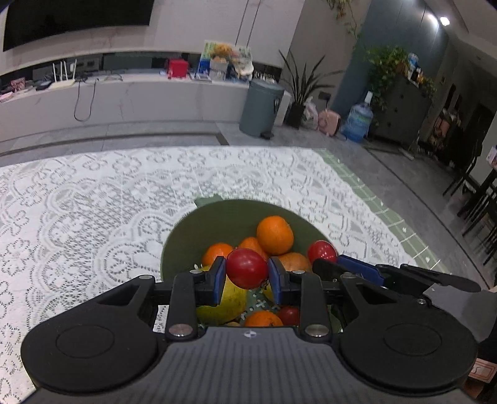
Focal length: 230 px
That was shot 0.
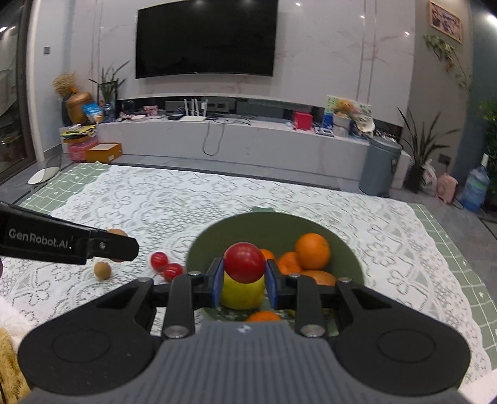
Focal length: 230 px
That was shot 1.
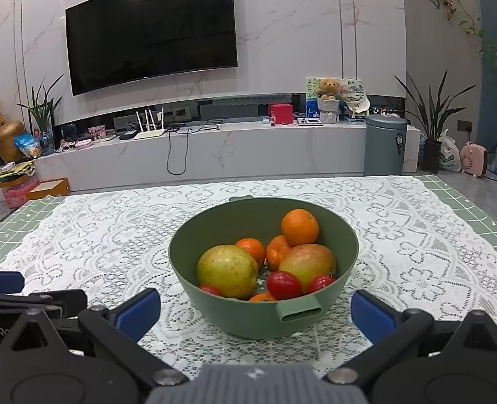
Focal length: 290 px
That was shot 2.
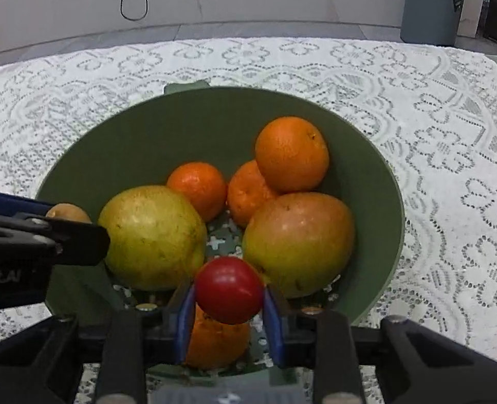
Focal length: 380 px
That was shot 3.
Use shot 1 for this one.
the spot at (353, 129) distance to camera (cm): 169.5
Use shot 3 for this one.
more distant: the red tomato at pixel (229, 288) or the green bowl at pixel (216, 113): green bowl
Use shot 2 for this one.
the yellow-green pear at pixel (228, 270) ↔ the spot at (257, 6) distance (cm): 193.7
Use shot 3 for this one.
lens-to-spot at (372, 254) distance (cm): 19.6
